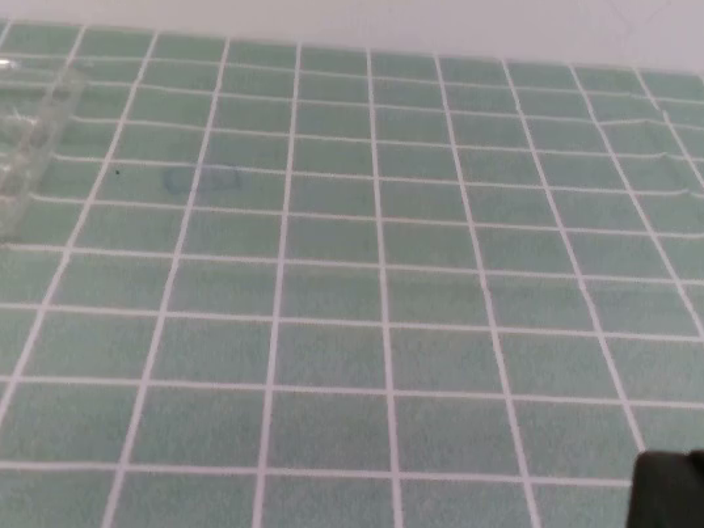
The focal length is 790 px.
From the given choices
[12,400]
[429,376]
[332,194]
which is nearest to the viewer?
[12,400]

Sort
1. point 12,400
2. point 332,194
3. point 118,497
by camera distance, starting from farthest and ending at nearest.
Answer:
point 332,194, point 12,400, point 118,497

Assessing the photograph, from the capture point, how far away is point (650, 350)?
13.94 inches

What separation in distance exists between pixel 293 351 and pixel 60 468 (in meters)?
0.10

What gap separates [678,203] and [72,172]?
0.33 meters

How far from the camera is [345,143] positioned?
0.47 meters

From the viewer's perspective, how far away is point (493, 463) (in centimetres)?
29.7

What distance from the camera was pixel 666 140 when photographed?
0.51 m

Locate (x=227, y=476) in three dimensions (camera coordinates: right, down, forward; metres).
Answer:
(-0.044, 0.076, 0.283)

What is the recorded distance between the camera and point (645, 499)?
107 millimetres

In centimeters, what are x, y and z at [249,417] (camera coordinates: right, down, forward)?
(-3.9, 5.9, 30.4)

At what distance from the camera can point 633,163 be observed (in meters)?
0.48

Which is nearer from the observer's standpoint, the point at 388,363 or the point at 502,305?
the point at 388,363

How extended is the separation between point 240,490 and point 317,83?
0.32 metres

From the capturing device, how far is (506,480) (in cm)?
29.1

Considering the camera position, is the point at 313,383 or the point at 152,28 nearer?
the point at 313,383

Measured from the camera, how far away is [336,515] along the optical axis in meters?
0.27

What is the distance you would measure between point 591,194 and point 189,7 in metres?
0.30

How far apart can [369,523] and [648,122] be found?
36.2 cm

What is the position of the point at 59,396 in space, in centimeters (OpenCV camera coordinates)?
(-11.1, 5.0, 30.5)

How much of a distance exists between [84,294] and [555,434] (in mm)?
207

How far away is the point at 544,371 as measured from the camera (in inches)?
13.27
